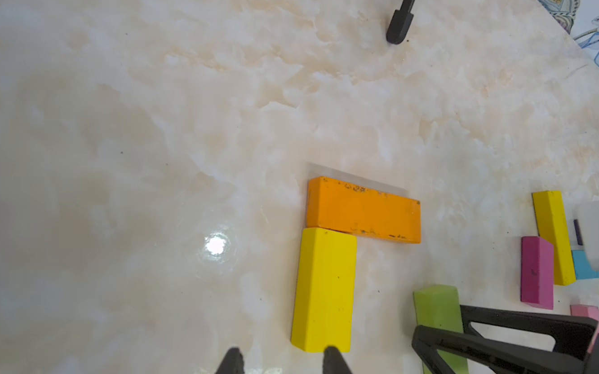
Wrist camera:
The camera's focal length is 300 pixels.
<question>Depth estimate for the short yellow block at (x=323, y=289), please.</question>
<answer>Approximately 16.2 centimeters.</answer>
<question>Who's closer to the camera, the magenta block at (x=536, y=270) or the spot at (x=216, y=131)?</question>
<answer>The spot at (x=216, y=131), it seems.</answer>
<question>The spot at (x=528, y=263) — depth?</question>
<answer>That's 29.8 centimeters.</answer>
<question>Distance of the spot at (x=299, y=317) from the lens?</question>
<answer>16.0 centimeters or so.</answer>
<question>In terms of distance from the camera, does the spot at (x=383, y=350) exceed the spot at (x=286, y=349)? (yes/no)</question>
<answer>Yes.</answer>
